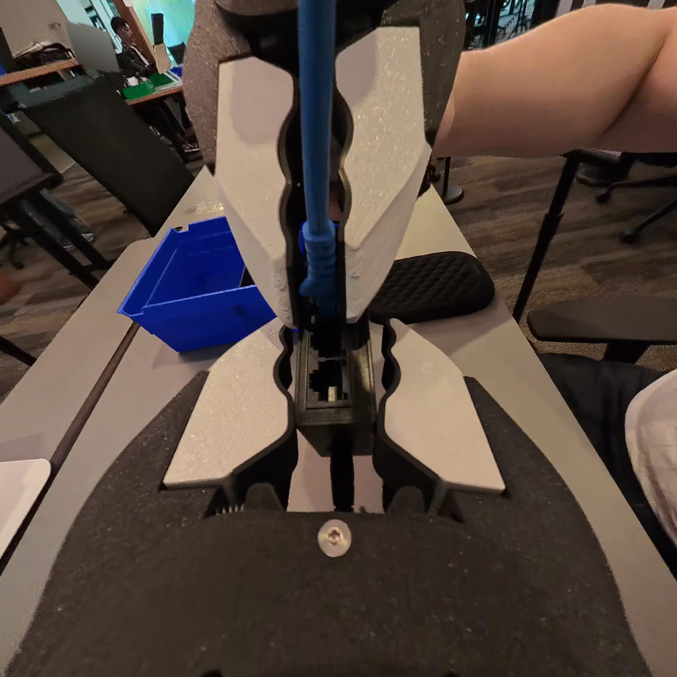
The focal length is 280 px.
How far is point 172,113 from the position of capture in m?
3.748

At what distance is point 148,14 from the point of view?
4.487m

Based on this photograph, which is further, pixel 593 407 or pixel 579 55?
pixel 593 407

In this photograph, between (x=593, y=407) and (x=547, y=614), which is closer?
(x=547, y=614)

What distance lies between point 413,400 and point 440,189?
7.528 ft

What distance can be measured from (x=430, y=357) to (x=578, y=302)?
0.553 meters

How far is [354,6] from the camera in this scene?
9.1 centimetres

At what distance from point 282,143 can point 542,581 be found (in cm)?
12.2

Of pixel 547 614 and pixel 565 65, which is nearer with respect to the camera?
pixel 547 614

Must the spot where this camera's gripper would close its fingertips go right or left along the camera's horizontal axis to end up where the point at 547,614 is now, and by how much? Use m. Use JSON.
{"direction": "right", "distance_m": 0.031}

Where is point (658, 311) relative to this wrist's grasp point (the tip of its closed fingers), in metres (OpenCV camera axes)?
(0.512, -0.035, 0.310)

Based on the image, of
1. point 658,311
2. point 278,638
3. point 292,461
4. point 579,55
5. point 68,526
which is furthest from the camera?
point 658,311

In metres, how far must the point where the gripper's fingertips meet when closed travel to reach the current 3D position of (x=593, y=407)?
0.442

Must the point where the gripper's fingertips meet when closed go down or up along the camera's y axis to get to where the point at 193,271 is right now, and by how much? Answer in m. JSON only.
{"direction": "up", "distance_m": 0.115}

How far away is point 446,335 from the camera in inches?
14.44

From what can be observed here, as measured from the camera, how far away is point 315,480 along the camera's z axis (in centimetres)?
28.2

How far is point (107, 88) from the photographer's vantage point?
41.05 inches

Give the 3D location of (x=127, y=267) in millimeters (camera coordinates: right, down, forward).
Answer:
(-486, -164, 655)

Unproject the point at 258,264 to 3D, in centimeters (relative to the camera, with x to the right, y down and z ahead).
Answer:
(-2.5, -2.3, 8.8)

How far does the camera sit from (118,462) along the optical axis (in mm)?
65

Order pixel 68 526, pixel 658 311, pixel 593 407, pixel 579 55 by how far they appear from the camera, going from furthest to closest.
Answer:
pixel 658 311 > pixel 593 407 > pixel 68 526 > pixel 579 55

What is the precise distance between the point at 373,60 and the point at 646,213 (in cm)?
220.8

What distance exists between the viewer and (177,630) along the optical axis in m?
0.039

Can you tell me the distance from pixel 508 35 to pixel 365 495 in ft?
20.423

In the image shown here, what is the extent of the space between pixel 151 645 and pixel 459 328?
383mm

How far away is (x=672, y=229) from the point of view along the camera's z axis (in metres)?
1.390

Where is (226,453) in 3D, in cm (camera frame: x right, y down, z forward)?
(-2.6, 2.7, 6.7)
